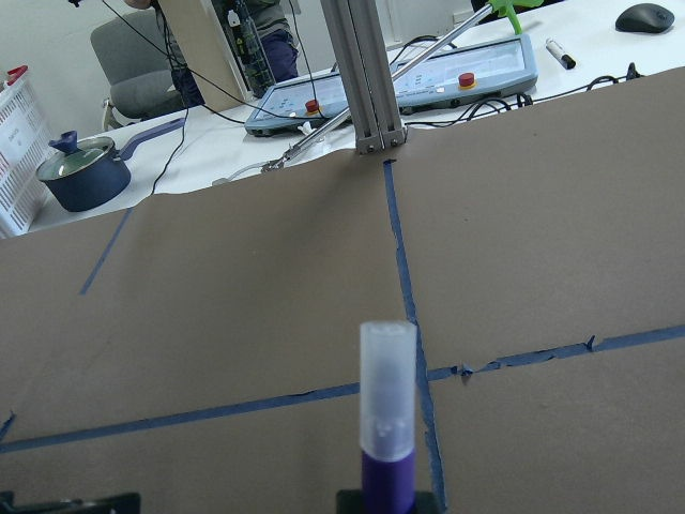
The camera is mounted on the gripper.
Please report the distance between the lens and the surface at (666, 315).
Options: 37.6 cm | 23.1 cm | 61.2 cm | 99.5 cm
37.6 cm

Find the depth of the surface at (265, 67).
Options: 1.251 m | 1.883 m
1.251 m

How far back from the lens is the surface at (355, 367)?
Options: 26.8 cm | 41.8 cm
41.8 cm

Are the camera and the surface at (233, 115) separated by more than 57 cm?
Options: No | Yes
Yes

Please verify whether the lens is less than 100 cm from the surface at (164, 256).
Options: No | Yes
Yes

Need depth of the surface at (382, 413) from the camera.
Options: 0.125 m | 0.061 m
0.125 m

